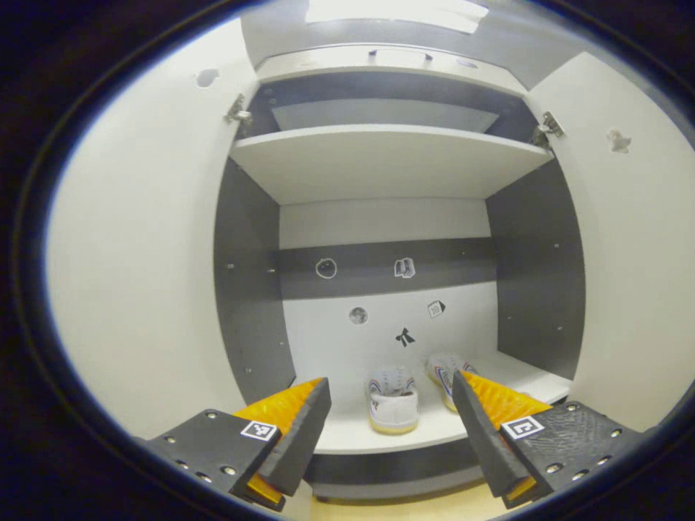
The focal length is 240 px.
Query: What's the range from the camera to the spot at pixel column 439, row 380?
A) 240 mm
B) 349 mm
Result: B
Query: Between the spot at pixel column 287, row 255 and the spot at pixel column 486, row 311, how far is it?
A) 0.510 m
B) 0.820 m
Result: A
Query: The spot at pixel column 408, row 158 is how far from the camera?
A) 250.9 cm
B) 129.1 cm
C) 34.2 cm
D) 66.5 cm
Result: C
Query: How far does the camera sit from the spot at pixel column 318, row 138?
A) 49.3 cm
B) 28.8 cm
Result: B
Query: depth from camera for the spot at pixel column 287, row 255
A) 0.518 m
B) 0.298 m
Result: A
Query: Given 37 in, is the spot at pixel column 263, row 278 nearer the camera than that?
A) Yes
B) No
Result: A
